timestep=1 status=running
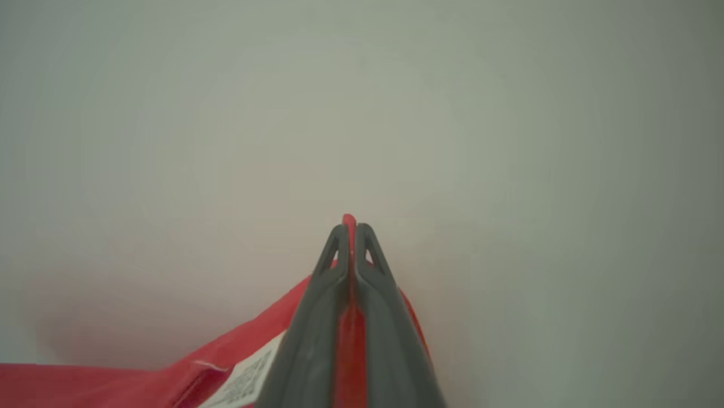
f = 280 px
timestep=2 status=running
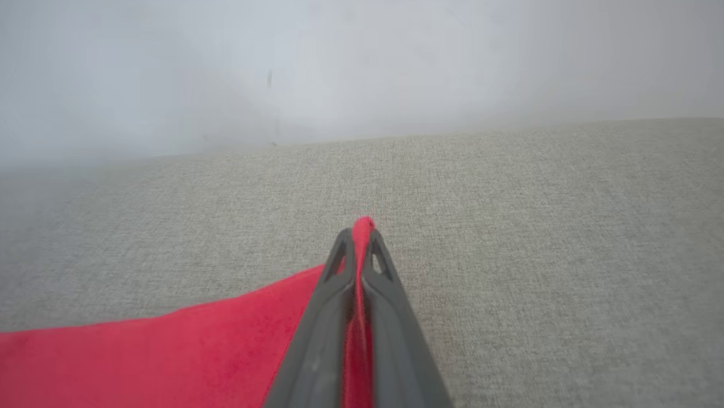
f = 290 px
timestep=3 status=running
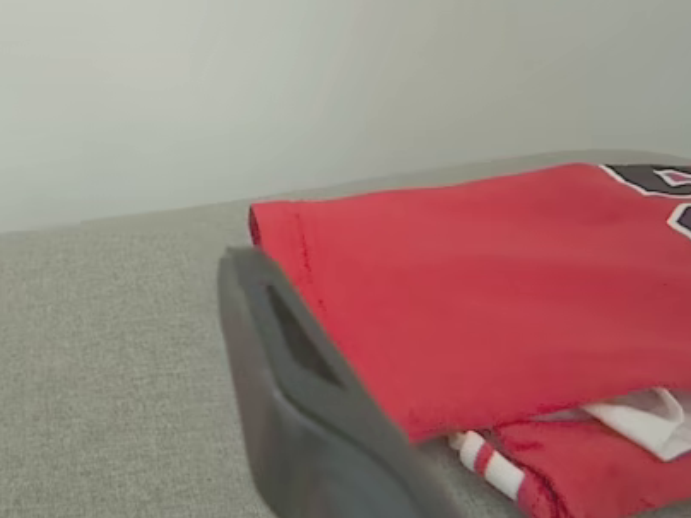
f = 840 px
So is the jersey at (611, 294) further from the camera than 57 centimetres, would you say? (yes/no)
no

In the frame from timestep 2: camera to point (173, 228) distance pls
18.3 centimetres

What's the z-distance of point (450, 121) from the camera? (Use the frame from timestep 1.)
16.6 centimetres

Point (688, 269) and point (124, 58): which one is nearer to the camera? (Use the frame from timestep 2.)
point (688, 269)

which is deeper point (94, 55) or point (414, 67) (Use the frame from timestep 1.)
point (94, 55)

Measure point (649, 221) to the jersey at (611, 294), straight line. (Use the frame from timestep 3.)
5.2 centimetres

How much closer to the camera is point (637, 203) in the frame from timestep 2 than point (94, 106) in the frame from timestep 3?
40.3 centimetres

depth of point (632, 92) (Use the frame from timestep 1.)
14.6 centimetres

